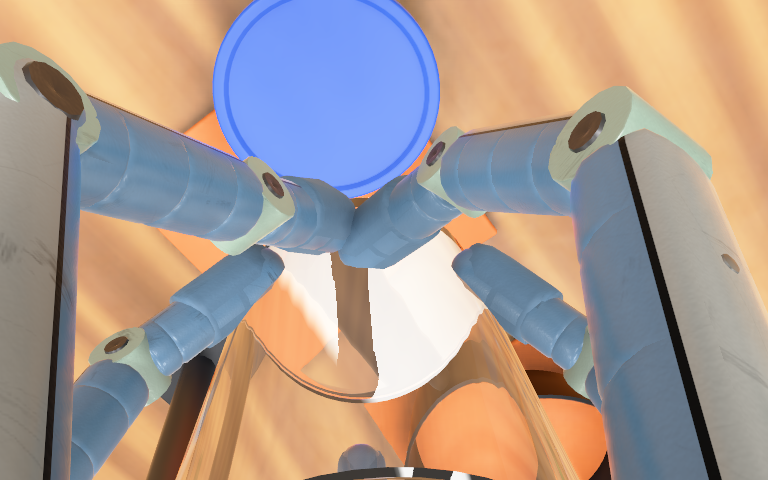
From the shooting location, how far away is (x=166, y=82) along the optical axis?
1.204ft

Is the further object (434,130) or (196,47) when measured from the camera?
(434,130)

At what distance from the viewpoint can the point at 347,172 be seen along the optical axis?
33.7 cm

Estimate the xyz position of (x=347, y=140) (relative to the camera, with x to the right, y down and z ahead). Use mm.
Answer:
(-17, -45, 330)

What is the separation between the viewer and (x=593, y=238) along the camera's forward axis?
0.073m

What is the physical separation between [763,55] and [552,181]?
34.4 centimetres

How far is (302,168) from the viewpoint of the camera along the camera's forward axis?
33.5 centimetres

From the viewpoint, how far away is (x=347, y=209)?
15.2cm

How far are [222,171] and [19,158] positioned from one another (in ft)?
0.137

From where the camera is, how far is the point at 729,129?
393 millimetres

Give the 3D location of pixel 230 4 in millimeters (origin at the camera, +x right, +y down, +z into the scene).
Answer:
(-75, -114, 351)

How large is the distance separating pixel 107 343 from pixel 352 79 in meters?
0.194

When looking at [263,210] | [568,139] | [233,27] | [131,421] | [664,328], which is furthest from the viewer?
[233,27]

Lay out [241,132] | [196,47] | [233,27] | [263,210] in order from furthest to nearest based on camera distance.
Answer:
1. [196,47]
2. [241,132]
3. [233,27]
4. [263,210]

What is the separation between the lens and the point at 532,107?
38.2 cm

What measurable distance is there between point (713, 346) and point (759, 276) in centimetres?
43.4

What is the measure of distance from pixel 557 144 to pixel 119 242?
0.359 m

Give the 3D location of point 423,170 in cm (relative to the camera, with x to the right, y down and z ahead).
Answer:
(0.7, -1.3, 13.4)

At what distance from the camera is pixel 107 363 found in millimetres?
144

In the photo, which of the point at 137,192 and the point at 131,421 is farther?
the point at 131,421

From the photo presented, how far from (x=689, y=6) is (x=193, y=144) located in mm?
331

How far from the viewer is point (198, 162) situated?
0.102m

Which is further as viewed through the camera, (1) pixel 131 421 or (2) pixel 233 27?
(2) pixel 233 27
